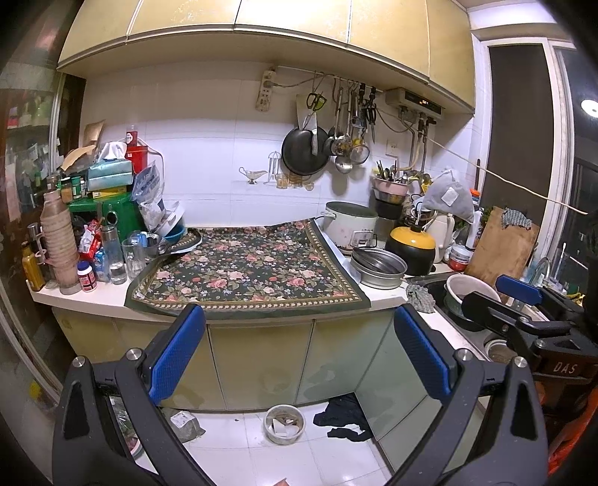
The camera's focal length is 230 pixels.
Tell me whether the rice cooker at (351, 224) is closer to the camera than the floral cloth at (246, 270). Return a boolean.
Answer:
False
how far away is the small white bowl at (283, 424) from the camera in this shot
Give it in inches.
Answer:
31.8 in
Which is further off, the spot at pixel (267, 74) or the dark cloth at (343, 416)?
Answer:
The dark cloth at (343, 416)
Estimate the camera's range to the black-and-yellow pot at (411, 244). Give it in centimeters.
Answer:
87.4 cm
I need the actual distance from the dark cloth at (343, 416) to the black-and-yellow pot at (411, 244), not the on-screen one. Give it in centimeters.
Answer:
92.2 cm
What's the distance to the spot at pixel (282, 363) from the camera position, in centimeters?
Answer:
74.4 cm
